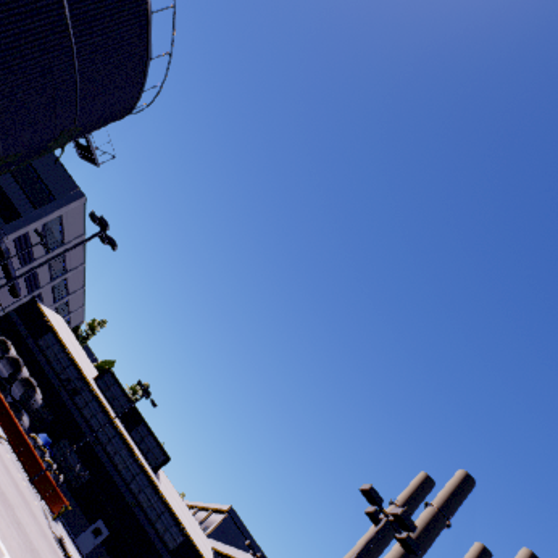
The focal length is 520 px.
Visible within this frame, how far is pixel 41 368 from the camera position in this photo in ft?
156

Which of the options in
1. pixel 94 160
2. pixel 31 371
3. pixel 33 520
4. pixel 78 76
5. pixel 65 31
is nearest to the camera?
pixel 65 31

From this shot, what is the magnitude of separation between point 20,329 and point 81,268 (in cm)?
1282

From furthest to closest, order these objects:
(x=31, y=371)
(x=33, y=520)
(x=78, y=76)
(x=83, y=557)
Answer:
(x=31, y=371) → (x=83, y=557) → (x=33, y=520) → (x=78, y=76)

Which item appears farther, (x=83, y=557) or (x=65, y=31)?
(x=83, y=557)

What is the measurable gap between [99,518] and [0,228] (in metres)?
27.0

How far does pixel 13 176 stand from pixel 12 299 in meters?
16.1

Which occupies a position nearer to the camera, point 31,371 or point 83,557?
point 83,557

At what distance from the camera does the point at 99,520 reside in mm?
47107

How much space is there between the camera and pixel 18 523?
2207 centimetres

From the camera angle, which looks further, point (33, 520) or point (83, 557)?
point (83, 557)

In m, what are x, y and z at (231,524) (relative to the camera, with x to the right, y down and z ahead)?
(-6.56, 30.17, 68.63)

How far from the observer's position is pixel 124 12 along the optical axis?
52.7 feet

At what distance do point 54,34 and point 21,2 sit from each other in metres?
1.42

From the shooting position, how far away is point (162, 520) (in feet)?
155

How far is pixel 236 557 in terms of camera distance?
1921 inches

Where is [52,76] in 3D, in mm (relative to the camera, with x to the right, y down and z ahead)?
(-7628, -6822, 15887)

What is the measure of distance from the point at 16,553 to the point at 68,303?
53820mm

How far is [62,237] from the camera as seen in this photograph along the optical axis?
48.9 metres

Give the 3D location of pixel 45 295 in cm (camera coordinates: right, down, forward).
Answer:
(-2799, 171, 5944)

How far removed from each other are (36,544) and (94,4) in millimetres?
22771

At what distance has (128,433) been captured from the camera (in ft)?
168

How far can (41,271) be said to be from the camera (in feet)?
172
